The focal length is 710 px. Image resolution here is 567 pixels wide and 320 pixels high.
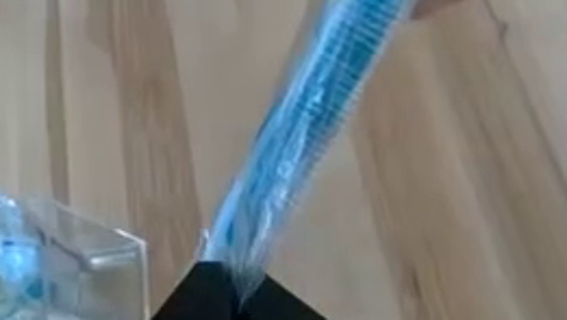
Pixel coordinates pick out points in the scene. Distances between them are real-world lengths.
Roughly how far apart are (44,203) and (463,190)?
253mm

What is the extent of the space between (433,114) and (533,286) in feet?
0.283

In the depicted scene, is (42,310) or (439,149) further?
(439,149)

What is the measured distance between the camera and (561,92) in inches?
12.21

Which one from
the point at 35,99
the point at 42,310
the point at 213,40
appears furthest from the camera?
the point at 35,99

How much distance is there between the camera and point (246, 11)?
40.5 cm

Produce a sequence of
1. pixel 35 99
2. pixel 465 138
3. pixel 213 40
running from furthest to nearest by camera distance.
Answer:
pixel 35 99, pixel 213 40, pixel 465 138

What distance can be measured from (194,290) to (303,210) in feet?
0.831

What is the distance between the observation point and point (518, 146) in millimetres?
311

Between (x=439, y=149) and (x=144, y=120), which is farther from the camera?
(x=144, y=120)

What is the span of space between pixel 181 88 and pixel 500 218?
19.1cm

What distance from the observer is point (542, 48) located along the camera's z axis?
1.052ft

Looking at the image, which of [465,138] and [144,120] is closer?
[465,138]

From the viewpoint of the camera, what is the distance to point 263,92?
38.0cm

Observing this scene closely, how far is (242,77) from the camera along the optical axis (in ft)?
1.280

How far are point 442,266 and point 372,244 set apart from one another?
0.032 meters

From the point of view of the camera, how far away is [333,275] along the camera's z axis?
0.326 metres

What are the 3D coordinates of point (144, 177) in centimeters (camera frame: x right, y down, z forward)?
(-8.0, 1.0, 39.7)

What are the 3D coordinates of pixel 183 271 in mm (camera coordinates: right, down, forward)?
(-53, 58, 364)

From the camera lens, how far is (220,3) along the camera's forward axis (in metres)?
0.418

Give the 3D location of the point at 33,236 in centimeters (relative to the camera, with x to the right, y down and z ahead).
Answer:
(-7.8, 2.4, 21.2)

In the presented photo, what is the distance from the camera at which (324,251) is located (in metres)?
0.332

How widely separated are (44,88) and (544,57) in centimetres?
31.0
